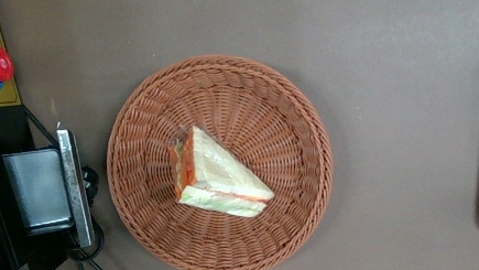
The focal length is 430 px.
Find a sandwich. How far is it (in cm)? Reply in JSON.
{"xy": [222, 177], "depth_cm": 50.6}
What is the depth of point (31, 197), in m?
0.557
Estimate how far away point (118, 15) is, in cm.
55.9
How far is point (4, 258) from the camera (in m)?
0.510
